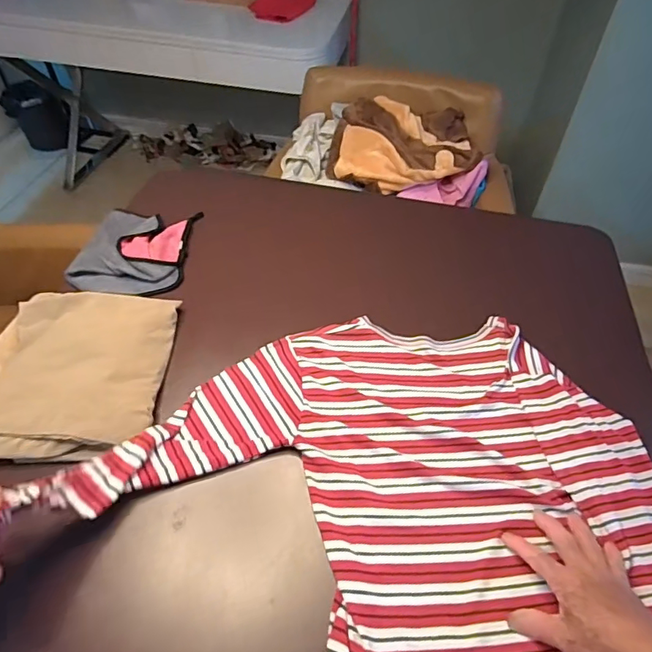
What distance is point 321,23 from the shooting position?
74.63 inches

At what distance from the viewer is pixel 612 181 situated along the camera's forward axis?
6.004 feet

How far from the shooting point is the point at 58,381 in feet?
2.156

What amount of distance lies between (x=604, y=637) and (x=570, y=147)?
1.854 metres

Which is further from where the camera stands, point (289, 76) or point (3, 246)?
point (289, 76)

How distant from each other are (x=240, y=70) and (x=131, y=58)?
1.599ft

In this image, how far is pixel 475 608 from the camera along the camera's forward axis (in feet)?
1.696

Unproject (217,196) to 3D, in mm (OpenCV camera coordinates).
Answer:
(-227, -273, 1016)

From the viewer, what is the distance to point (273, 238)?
1.007 m

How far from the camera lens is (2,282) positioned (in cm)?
138.8

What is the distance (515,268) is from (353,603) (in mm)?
688

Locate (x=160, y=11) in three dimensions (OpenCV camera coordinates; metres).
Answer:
(-0.762, -1.454, 2.228)

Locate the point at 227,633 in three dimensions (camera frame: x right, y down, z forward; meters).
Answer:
(-0.103, 0.324, 0.512)

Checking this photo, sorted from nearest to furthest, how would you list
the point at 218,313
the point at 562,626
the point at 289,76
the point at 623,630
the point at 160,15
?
1. the point at 623,630
2. the point at 562,626
3. the point at 218,313
4. the point at 289,76
5. the point at 160,15

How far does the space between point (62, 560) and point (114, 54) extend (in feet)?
6.701

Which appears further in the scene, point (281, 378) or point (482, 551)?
point (281, 378)

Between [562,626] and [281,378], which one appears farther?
[281,378]

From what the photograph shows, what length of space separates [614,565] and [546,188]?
1814mm

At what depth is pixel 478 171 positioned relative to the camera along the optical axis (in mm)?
1244

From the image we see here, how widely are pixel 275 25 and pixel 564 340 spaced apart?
5.646 feet

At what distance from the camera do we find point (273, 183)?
1104 millimetres

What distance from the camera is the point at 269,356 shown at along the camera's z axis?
2.392 ft

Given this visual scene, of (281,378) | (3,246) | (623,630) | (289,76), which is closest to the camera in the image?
(623,630)
